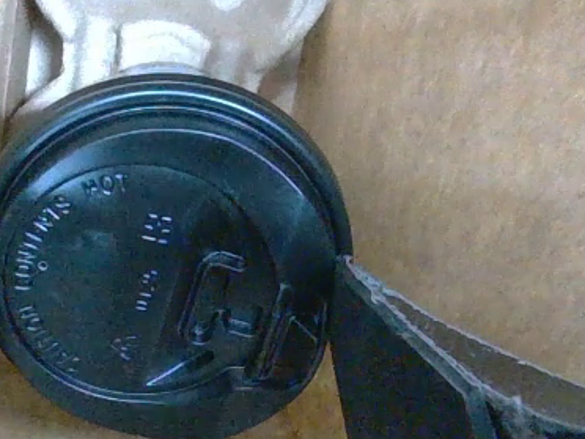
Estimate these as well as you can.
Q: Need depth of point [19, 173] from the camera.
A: About 13.3cm.
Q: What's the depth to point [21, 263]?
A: About 13.5cm.
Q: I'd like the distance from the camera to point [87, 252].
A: About 13.7cm.
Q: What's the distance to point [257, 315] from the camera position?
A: About 14.7cm.
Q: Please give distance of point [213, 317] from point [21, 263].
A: About 4.2cm.
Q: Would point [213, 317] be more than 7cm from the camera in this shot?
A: Yes.
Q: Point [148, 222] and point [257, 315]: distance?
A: About 3.1cm.
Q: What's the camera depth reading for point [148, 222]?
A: About 13.8cm.
